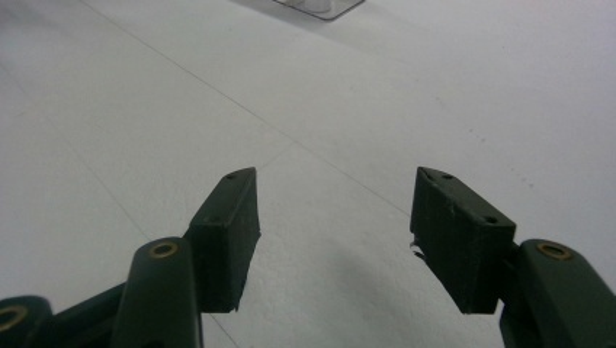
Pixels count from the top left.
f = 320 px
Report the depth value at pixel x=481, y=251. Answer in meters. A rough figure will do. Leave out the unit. 0.07
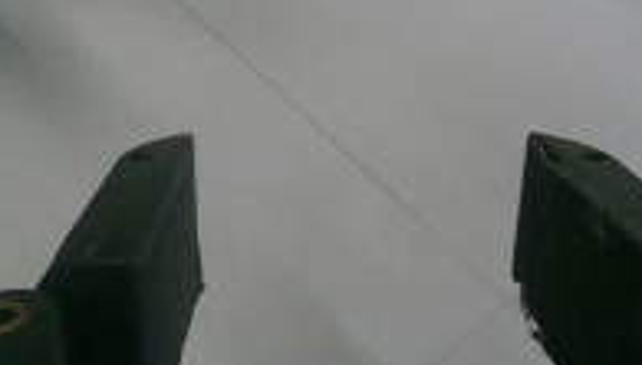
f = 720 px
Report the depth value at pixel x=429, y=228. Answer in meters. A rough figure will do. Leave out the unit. 0.18
